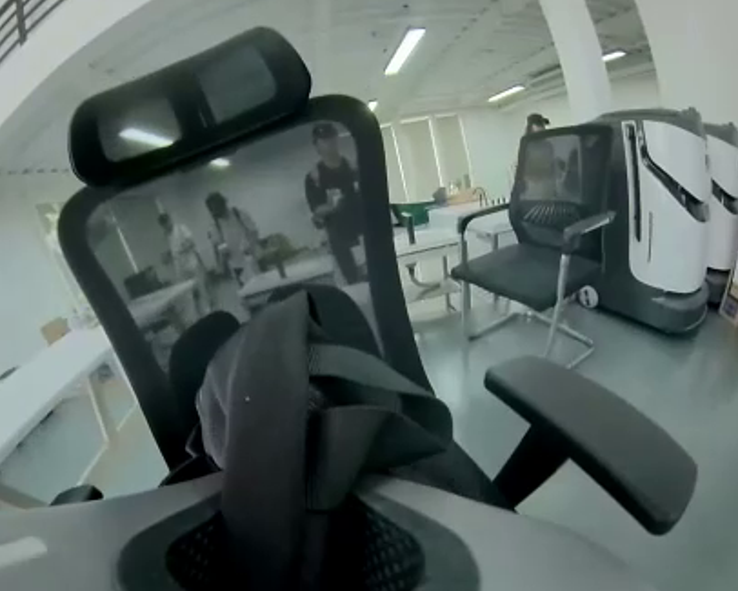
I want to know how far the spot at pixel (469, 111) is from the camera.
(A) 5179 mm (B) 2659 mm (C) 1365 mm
A

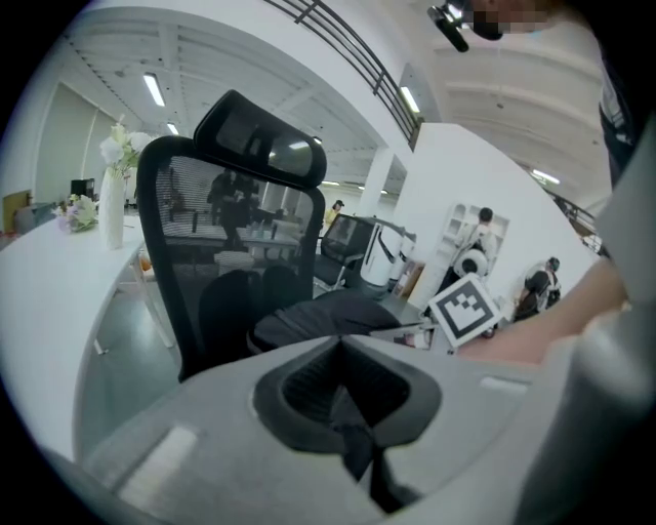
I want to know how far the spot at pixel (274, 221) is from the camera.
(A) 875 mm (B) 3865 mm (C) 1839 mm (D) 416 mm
D

